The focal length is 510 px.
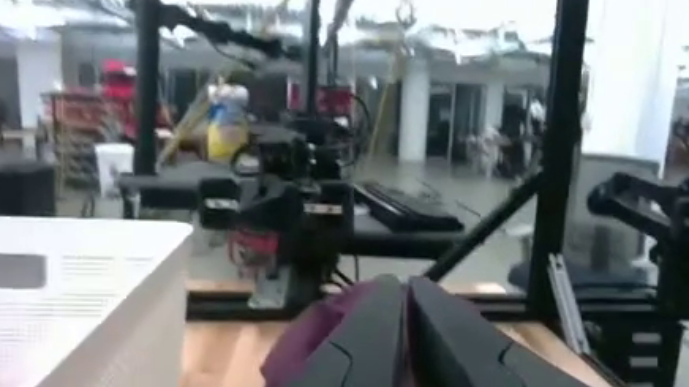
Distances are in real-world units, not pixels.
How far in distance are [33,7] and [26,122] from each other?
0.917 metres

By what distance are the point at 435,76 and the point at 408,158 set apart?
0.772m

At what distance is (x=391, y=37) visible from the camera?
4.573m

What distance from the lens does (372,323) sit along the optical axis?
8.0cm

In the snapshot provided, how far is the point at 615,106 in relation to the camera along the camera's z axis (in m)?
3.254

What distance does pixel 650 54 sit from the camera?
3181 millimetres

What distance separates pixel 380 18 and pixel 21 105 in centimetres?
306.6

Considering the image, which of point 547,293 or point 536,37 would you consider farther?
point 536,37

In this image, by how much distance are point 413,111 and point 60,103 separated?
9.528ft

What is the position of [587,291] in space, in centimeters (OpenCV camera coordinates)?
(49.8, 20.1, 102.6)

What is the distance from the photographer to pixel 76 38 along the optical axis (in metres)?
4.206

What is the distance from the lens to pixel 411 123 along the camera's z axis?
4.620 m

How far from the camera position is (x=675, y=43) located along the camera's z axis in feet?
10.329

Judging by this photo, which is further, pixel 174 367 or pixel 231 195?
pixel 231 195

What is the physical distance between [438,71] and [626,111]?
69.26 inches

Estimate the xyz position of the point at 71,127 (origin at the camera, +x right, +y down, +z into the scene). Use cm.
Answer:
(-213.9, -51.8, 407.4)

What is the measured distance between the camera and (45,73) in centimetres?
422.8

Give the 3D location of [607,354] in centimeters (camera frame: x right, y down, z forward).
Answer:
(49.9, 30.6, 94.0)

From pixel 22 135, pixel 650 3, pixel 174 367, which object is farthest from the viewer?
pixel 22 135

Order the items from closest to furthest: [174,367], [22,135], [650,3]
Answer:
[174,367]
[650,3]
[22,135]

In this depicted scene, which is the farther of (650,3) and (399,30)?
(399,30)

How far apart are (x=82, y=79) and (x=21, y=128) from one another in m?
0.623

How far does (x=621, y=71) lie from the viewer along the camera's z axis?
3230 millimetres
